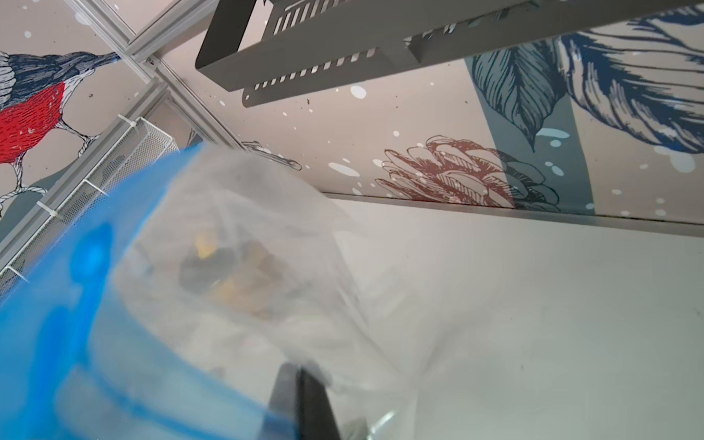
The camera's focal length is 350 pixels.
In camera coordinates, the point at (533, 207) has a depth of 52 centimeters.
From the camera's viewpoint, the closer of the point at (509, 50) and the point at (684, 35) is the point at (684, 35).
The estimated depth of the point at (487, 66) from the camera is 38 centimeters.
